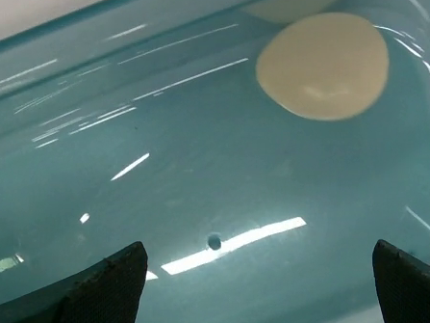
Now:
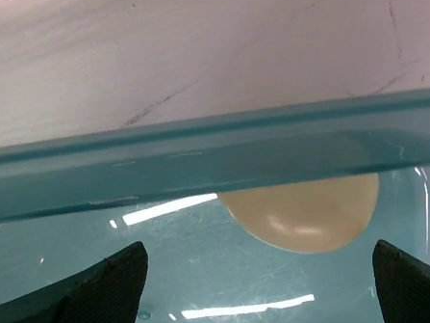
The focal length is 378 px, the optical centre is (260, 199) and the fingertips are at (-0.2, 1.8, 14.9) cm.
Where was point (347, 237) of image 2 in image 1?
[375, 92]
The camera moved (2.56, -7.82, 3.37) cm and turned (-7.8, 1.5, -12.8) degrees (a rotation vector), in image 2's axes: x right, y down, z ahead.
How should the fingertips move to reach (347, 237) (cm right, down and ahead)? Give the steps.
Same point in image 1: (375, 92)
Lens distortion: small
With the camera's turn undone = (375, 92) rotated by (7.8, -1.5, 12.8) degrees = (397, 64)
Parallax in y = 64 - 237 = -173 px
Pixels from centre = 64 - 199 = -135 px
Depth = (focal length * move down - pixels from centre * move ahead) / parallax = (378 * (-7.82) - (-135) * 3.37) / (-173) = (-2955.96 - (-454.95)) / (-173) = -2501.01 / (-173) = 14.5 cm
Right of the camera = (x - centre x) * depth / focal length = (347 - 260) * 14.5 / 378 = 3.3 cm
Down from the camera = (y - centre y) * depth / focal length = (237 - 199) * 14.5 / 378 = 1.5 cm
From the fingertips = (right, down, depth) - fingertips = (3.3, 1.5, 14.5) - (-0.2, 1.8, 14.9) = (3.5, -0.3, -0.4) cm
Between the fingers? maybe
